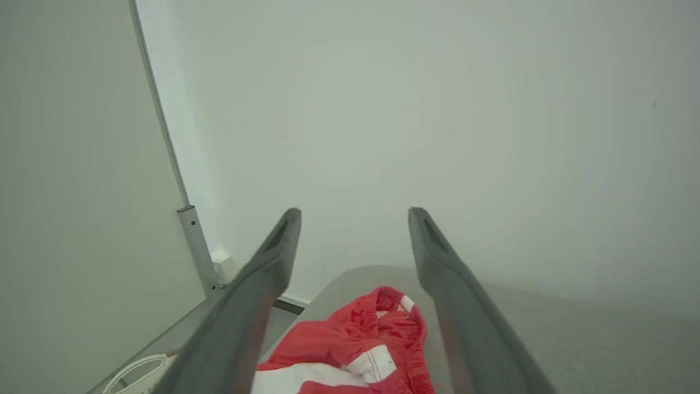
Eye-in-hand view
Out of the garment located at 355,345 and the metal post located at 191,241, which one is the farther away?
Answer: The metal post
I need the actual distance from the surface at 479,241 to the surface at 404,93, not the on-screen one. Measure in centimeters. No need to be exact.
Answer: 31 cm
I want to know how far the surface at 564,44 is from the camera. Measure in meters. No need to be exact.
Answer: 0.37 m
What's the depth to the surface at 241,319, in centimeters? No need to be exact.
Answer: 7 cm
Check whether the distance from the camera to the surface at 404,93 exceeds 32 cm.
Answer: Yes
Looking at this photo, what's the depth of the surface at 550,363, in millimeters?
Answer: 267 mm
